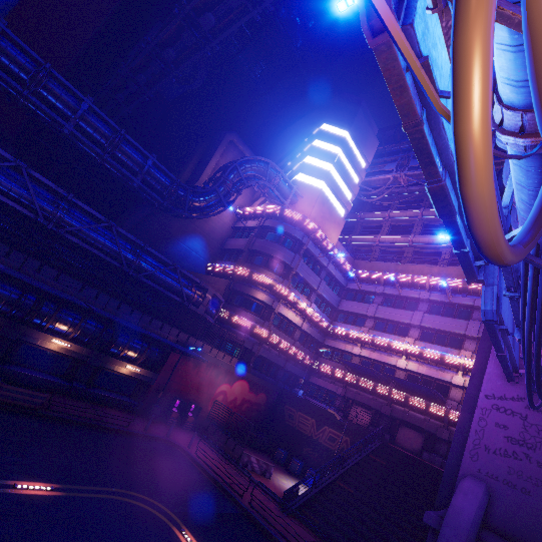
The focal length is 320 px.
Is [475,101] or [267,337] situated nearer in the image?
[475,101]

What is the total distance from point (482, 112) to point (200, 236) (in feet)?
116

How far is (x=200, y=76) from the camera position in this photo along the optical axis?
124 feet

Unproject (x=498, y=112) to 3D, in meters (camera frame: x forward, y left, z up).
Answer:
(5.11, -3.45, 2.38)

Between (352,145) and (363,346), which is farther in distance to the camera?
(352,145)

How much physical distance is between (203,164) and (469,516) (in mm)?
34746

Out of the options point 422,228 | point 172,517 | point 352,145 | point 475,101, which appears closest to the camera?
point 475,101

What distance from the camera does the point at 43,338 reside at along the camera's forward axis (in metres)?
18.4

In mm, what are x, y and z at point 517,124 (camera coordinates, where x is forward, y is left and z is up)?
(4870, -3561, 2099)

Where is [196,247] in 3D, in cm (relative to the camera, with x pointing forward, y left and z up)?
(3555, 826, 245)

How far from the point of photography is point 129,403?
22340mm

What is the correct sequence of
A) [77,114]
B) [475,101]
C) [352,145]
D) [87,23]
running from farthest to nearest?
[352,145], [87,23], [77,114], [475,101]

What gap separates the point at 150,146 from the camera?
1849 inches

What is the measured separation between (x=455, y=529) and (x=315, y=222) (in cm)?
2864

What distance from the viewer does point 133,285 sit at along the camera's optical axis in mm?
21751

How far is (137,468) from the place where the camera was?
14.8 m

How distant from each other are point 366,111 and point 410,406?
35465 millimetres

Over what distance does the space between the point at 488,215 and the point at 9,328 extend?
22181 millimetres

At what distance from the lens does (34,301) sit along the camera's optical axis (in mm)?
18307

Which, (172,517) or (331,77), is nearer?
(172,517)

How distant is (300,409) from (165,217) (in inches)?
920

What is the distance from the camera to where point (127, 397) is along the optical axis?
74.4ft

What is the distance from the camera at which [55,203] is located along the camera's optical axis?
59.3ft
